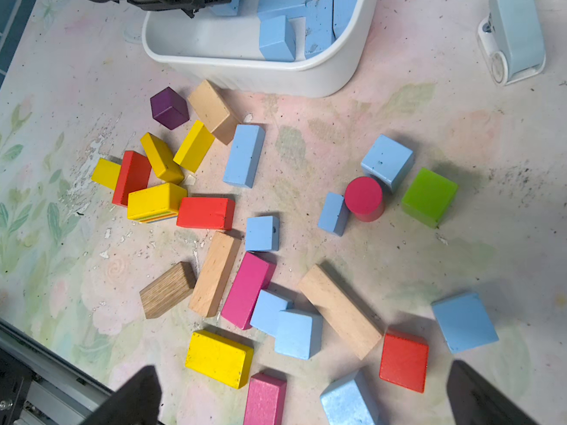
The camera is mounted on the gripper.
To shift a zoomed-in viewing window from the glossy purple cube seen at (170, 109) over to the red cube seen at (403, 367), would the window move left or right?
right
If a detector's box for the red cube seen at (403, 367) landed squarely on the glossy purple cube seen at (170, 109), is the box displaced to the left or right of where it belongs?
left
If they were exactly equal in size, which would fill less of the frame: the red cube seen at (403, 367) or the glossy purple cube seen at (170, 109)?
the glossy purple cube
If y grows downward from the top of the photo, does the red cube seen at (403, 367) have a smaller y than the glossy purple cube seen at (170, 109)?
no
